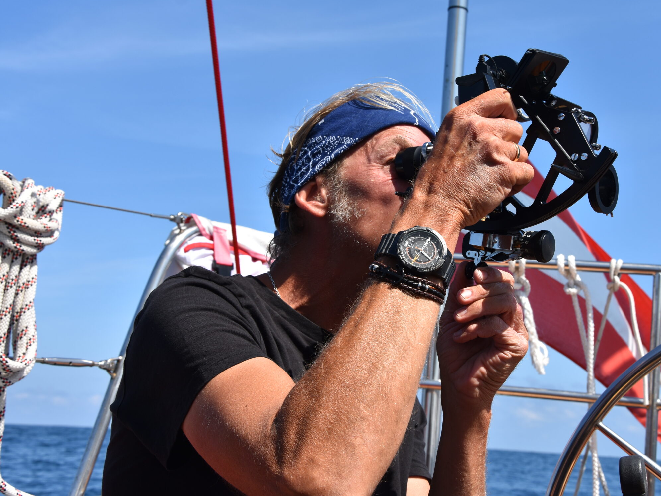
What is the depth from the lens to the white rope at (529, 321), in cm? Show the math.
Edges: (516, 260), (543, 374)
True span across the line of sight ≈ 25.3 cm
Apparent span = √((543 − 516)² + (374 − 260)²) = 117 px
Focal length ≈ 1130 px
Depth = focal length × true span / apparent span = 1130 × 25.3 / 117 = 244.4 cm
